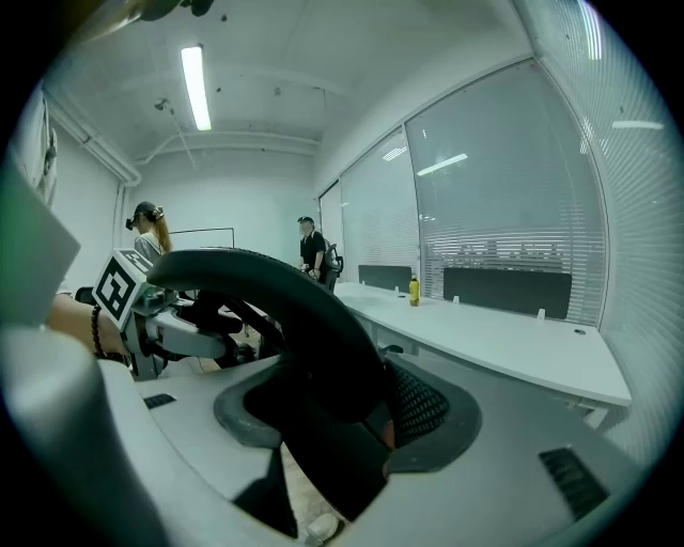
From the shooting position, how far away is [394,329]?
0.78 m

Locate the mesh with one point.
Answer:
(423, 405)

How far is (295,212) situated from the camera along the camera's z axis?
10.061ft

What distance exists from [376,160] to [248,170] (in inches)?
101.65

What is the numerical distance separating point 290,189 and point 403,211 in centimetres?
255.7

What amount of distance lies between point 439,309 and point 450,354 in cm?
48.4

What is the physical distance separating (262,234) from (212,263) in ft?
10.57

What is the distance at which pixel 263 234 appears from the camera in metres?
2.84

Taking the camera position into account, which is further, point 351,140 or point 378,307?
point 351,140

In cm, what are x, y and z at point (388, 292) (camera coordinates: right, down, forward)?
(43.9, 18.9, 152.6)

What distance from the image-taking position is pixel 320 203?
3045 millimetres

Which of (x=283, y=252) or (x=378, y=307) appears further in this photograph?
(x=283, y=252)

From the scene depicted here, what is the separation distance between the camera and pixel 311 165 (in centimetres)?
313.5

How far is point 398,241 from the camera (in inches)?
58.19

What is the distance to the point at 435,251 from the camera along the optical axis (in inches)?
45.42

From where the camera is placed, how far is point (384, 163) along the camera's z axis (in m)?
1.50

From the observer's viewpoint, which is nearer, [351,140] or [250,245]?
[351,140]

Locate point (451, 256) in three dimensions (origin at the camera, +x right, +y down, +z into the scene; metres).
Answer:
(0.785, -0.114, 1.042)
